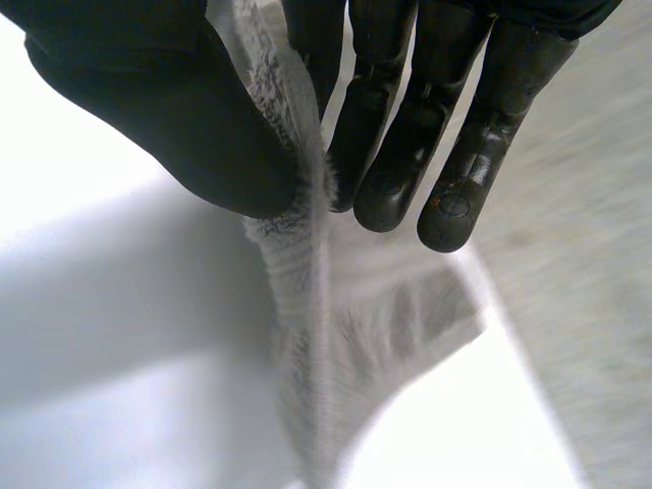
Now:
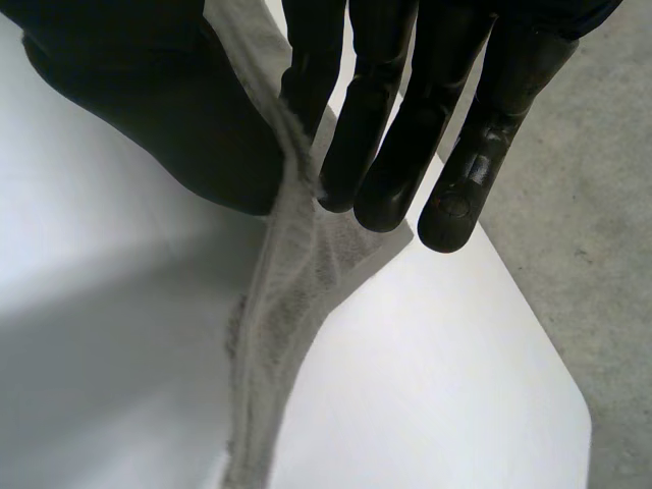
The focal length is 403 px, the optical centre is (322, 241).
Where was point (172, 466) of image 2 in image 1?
out of view
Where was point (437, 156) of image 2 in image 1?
hidden
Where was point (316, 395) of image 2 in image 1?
out of view
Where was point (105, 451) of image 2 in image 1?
out of view
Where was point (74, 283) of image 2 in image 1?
out of view
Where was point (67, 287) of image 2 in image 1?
out of view
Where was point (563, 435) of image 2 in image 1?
out of view
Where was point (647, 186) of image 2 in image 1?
out of view
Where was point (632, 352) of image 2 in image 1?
out of view
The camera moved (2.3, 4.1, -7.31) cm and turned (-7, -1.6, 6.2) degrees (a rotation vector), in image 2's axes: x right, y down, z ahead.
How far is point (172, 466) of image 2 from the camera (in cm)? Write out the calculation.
Match in image 1: out of view, so can't triangulate
Depth by eye ≈ 19.9 cm
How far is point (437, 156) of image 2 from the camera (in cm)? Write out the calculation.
Match in image 1: hidden, so can't triangulate
Depth by eye ≈ 68.2 cm
